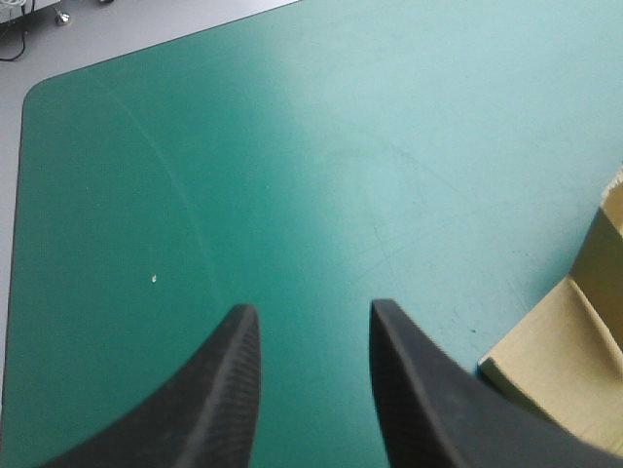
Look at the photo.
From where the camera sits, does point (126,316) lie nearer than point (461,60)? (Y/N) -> Y
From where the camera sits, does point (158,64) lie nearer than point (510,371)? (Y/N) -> N
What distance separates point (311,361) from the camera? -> 15.2 in
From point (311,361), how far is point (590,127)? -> 12.8 in
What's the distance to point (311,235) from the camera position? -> 17.3 in
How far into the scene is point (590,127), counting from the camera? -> 17.4 in
